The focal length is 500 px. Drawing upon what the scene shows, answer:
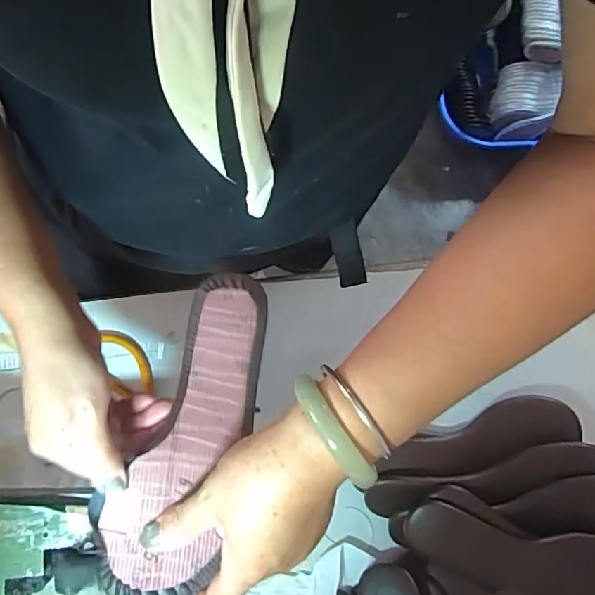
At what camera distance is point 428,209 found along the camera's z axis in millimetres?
1449

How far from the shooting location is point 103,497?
1.011 ft

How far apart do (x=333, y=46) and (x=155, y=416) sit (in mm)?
263

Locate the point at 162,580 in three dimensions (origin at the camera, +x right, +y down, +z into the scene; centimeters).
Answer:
(-8.6, 17.9, 30.8)

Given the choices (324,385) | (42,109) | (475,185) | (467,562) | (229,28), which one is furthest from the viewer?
(475,185)

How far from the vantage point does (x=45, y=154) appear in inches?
13.72

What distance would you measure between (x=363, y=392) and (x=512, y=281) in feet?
0.288

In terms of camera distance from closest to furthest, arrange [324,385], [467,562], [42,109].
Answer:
[324,385] < [42,109] < [467,562]

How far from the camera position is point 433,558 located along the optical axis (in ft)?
1.642

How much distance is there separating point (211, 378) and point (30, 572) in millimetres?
169

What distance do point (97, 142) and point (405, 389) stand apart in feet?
0.752

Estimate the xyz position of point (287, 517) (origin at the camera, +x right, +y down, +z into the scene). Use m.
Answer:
(-0.007, 0.118, 0.271)

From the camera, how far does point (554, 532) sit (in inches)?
19.26

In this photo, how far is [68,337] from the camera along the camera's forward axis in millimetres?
294

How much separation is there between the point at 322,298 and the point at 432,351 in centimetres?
32.8

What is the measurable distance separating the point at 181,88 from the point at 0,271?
7.58 inches

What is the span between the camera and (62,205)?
444mm

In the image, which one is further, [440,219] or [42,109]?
[440,219]

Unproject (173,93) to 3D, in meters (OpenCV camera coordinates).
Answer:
(-0.045, -0.073, 0.177)

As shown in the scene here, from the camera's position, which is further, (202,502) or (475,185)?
(475,185)

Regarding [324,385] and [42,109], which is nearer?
[324,385]

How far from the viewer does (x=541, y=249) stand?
0.244 m

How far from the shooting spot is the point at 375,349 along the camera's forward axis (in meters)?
0.278
